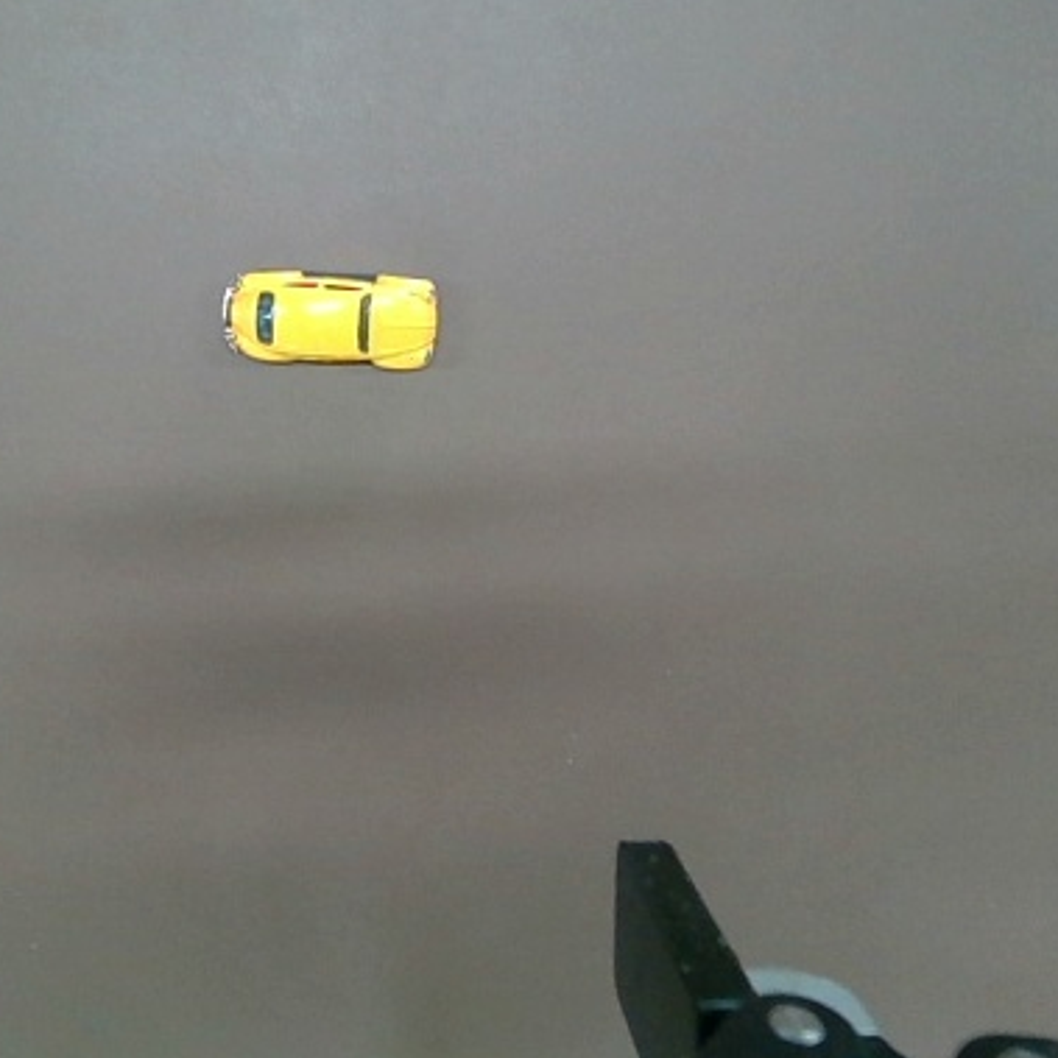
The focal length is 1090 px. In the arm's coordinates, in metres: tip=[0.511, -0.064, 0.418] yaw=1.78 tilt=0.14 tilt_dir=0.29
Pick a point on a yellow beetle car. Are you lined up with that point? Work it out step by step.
Yellow beetle car: pixel (283, 314)
Going straight down, the gripper lands at: (339, 387)
Offset right in the picture ≈ -0.027 m
Offset up in the picture ≈ 0.042 m
Picture right, in the arm's axes = (cos(yaw), sin(yaw)) = (cos(1.78), sin(1.78)) = (-0.208, 0.978)
Picture up, in the arm's axes = (-sin(yaw), cos(yaw)) = (-0.978, -0.208)
Move = offset right × picture right + offset up × picture up = -0.027 × (-0.208, 0.978) + 0.042 × (-0.978, -0.208) = (-0.035, -0.035) m
Goal = tip + move = (0.511, -0.064) + (-0.035, -0.035) = (0.476, -0.099) m
Distance to move = √((-0.035)² + (-0.035)²) = 0.049 m
Lined up (within 0.02 m)? 0.049 ≥ 0.02, so no
